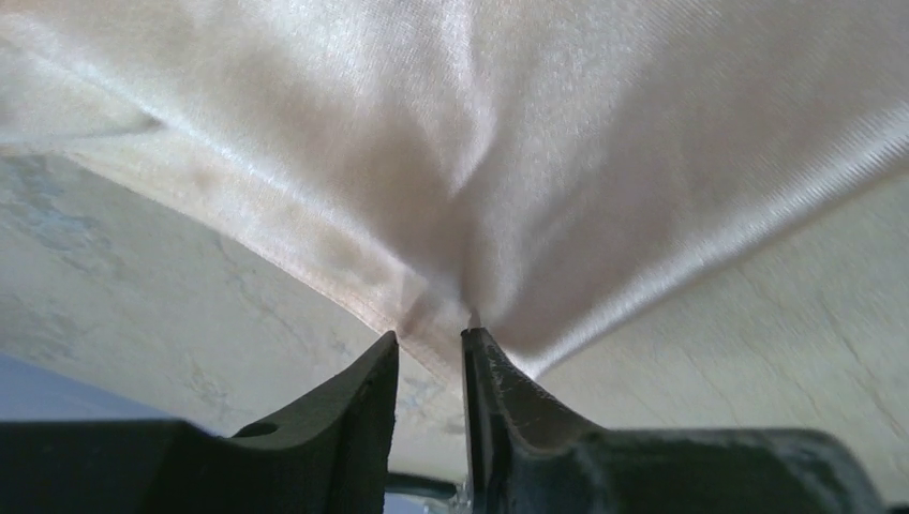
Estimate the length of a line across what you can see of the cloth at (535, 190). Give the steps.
True size: about 19.0 cm
Opposite edges: (134, 190), (860, 190)
Apparent size = 860 - 134 = 726 px
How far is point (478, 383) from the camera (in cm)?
10.6
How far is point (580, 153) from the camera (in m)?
0.099
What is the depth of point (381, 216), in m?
0.127
